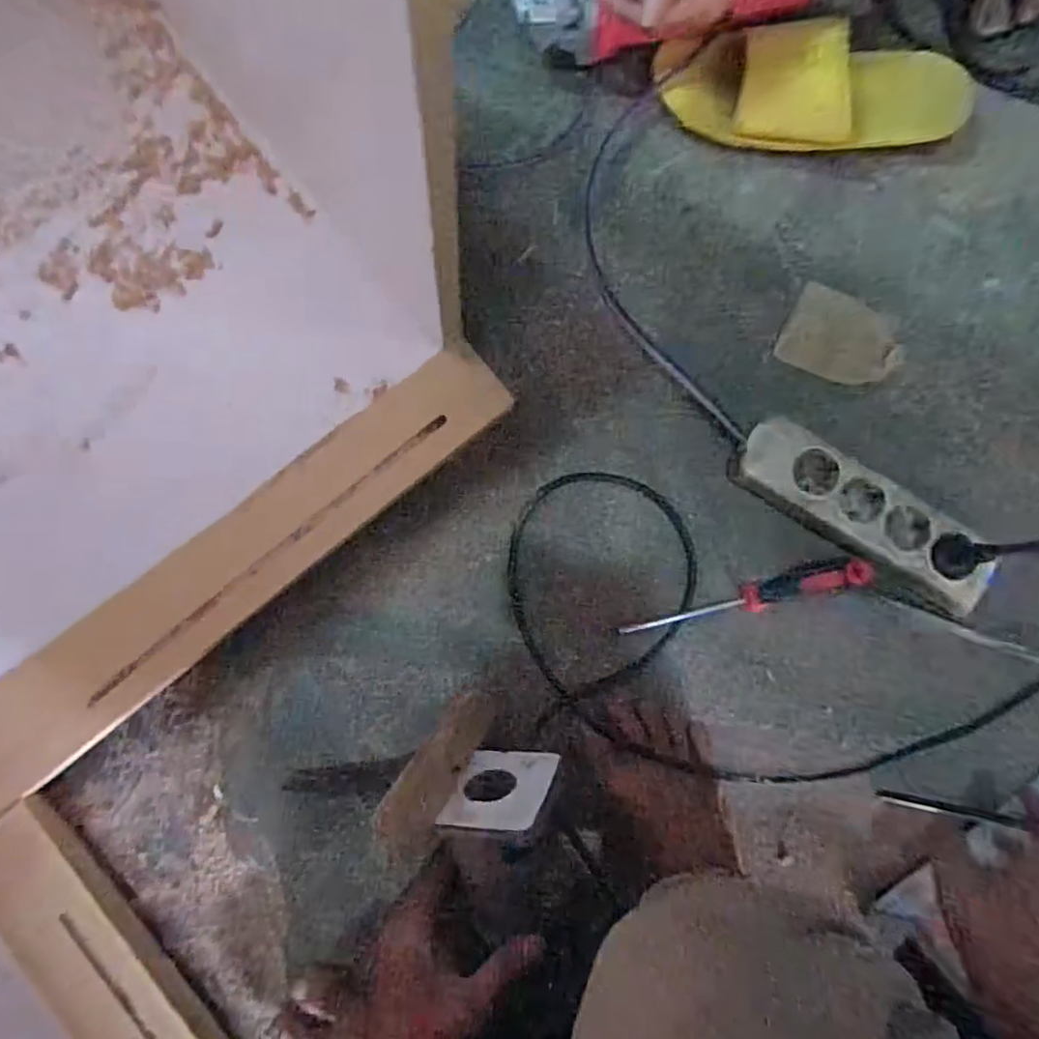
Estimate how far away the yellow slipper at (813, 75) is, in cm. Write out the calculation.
Opposite edges: (654, 83), (973, 83)
Real size parallel to the image plane ≈ 27.6 cm
Apparent size = 973 - 654 = 319 px
Focal length ≈ 670 px
Distance from the camera = focal length × real size / apparent size = 670 × 27.6 / 319 = 58.0 cm
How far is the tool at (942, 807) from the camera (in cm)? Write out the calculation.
Opposite edges: (876, 796), (1028, 826)
Real size parallel to the image plane ≈ 12.6 cm
Apparent size = √((1028 - 876)² + (826 - 796)²) = 155 px
Distance from the camera = focal length × real size / apparent size = 670 × 12.6 / 155 = 54.5 cm
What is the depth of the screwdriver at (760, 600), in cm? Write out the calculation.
Opposite edges: (620, 628), (872, 568)
Real size parallel to the image plane ≈ 21.5 cm
Apparent size = √((872 - 620)² + (628 - 568)²) = 259 px
Distance from the camera = focal length × real size / apparent size = 670 × 21.5 / 259 = 55.6 cm
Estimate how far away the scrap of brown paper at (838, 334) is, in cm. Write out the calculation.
Opposite edges: (787, 317), (900, 365)
Real size parallel to the image plane ≈ 10.7 cm
Apparent size = √((900 - 787)² + (365 - 317)²) = 123 px
Distance from the camera = focal length × real size / apparent size = 670 × 10.7 / 123 = 58.3 cm
